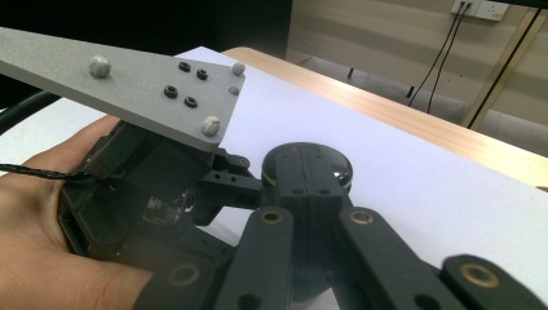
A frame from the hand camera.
How much distance lies between the cap seen at (339,163) and pixel (225,23), point to point, in cm? Tell me briefly.
=> About 104 centimetres apart.
Okay, how far behind the cap seen at (339,163) does pixel (31,141) sit, in cm? Tell me briefly.
=> About 19 centimetres further away.
Estimate the depth separation of pixel (526,226) relative to pixel (73,235). [cm] Tell me briefly.
=> My estimate is 13 centimetres.
Please tell me the depth of pixel (436,79) as seen from the camera. [cm] Tell me briefly.
=> I'd say 131 centimetres.
Do you think pixel (141,270) or pixel (225,23) is closer to the camera? Tell me briefly.
=> Going with pixel (141,270).
Please tell me the depth of pixel (516,56) as seen from the camera. [cm] Tell me briefly.
=> That's 111 centimetres.
